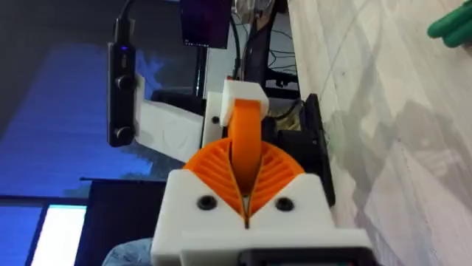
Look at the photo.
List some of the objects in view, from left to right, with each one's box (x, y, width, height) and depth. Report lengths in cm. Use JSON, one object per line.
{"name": "computer monitor", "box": [31, 205, 55, 61], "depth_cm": 211.8}
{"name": "computer monitor", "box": [180, 0, 52, 49], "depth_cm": 187.0}
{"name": "green glove", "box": [428, 0, 44, 48], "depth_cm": 19.8}

